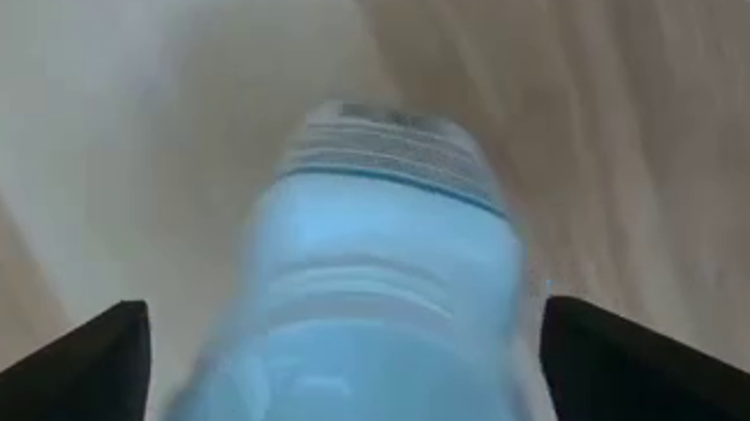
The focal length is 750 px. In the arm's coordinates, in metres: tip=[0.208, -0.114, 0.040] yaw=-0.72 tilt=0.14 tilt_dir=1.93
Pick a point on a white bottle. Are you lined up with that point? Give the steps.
White bottle: pixel (359, 387)
Where the gripper would land: (345, 335)
Error right in the picture ≈ 0.003 m
Error up in the picture ≈ 0.010 m, after correcting for the viewing angle (in raw pixels, the point is below the landing spot)
Picture right, in the arm's axes = (cos(yaw), sin(yaw)) = (cos(-0.72), sin(-0.72)) = (0.752, -0.659)
Picture up, in the arm's axes = (-sin(yaw), cos(yaw)) = (0.659, 0.752)
Move = error right × picture right + error up × picture up = 0.003 × (0.752, -0.659) + 0.010 × (0.659, 0.752) = (0.009, 0.006) m
New position = tip + move = (0.208, -0.114) + (0.009, 0.006) = (0.217, -0.108) m
Length of the move = √(0.009² + 0.006²) = 0.011 m
Lined up (within 0.02 m)? 0.011 < 0.02, so yes
